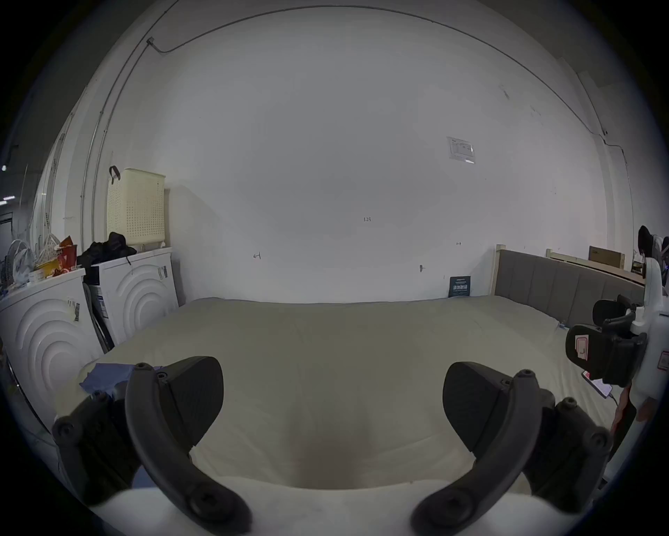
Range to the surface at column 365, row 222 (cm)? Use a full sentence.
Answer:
Seen from the camera, the surface at column 365, row 222 lies at a depth of 107.4 cm.
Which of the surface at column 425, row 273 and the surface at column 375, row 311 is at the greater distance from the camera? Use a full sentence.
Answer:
As for the surface at column 425, row 273 and the surface at column 375, row 311, the farther away is the surface at column 425, row 273.
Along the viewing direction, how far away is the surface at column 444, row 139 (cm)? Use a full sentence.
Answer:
The distance from the camera to the surface at column 444, row 139 comes out to 97.1 cm.
